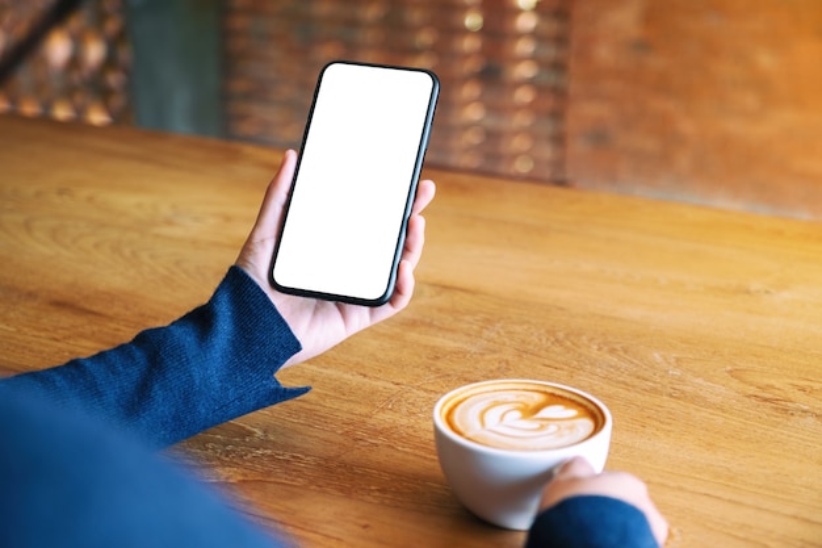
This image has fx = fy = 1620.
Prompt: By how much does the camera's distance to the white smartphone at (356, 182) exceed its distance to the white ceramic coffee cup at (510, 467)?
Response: 17.5 cm

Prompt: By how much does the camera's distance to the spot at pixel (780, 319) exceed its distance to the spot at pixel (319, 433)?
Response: 16.7 cm

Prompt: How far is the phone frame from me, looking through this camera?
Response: 96.8 cm

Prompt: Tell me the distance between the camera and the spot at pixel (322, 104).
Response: 100.7 cm

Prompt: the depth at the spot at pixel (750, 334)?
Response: 108.1 cm

